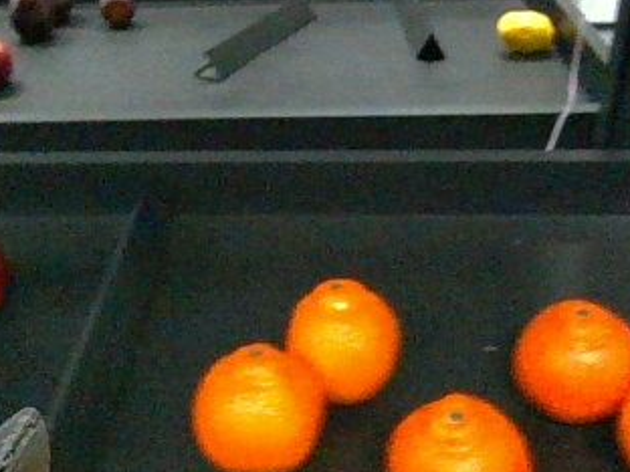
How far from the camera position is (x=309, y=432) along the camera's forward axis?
578 mm

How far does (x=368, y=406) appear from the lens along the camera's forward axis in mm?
660

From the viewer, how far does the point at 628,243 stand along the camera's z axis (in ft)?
2.811

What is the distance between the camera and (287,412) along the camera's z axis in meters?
0.563

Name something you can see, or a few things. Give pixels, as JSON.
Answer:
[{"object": "likely lemon", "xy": [526, 31]}]

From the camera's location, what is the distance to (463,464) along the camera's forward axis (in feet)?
1.678

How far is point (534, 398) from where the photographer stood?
62.4cm

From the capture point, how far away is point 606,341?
1.975 feet

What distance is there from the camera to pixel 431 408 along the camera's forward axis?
1.806 ft
